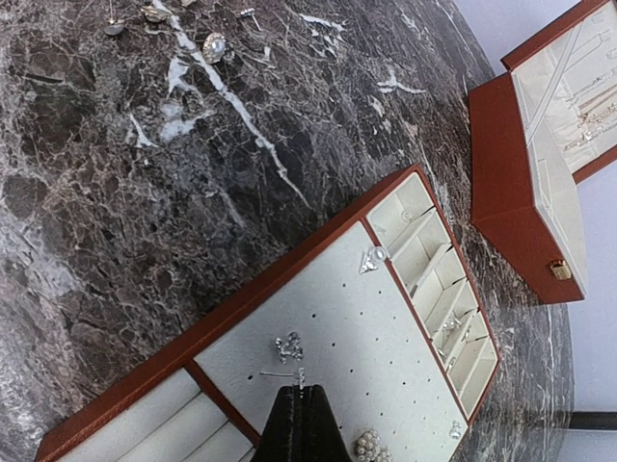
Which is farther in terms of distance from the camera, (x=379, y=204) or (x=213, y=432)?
(x=379, y=204)

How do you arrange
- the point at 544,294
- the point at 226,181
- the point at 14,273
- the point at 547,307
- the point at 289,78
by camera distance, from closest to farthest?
the point at 14,273, the point at 226,181, the point at 289,78, the point at 544,294, the point at 547,307

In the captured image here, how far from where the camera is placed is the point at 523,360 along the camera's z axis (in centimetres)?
27.7

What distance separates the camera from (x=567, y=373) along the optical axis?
1.323 ft

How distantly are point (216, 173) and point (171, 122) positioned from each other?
0.029 m

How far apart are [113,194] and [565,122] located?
46.6 cm

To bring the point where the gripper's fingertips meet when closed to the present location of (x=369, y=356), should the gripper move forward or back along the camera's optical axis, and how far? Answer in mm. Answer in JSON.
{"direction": "forward", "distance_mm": 34}

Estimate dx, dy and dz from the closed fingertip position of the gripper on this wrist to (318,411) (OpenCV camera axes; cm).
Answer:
(0.4, -0.6, -1.8)

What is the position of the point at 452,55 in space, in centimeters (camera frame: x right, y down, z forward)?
(18.0, -20.7, 32.1)

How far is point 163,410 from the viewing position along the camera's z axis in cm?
8.2

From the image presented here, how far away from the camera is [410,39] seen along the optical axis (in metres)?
0.263

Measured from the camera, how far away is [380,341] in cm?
13.2

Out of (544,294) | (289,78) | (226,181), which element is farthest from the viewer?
(544,294)

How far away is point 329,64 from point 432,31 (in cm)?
21.7

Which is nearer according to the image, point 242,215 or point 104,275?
point 104,275

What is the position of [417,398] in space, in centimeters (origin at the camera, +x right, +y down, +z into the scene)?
(5.7, 8.1, 13.9)

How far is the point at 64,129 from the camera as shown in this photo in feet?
0.322

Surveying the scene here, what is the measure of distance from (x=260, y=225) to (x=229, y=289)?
0.030m

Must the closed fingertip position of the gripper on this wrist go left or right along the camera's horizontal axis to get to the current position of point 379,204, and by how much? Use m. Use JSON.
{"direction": "right", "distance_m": 0.037}

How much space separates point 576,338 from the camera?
454 millimetres

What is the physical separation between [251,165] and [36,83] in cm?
10.1

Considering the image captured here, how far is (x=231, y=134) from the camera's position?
13.9cm

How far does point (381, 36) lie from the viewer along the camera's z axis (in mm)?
234

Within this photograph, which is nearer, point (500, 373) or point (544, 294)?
point (500, 373)

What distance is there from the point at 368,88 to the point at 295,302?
15.9 centimetres

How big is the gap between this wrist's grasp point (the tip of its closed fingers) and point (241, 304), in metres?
0.036

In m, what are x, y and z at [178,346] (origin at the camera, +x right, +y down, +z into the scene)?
(-0.039, 0.037, 0.098)
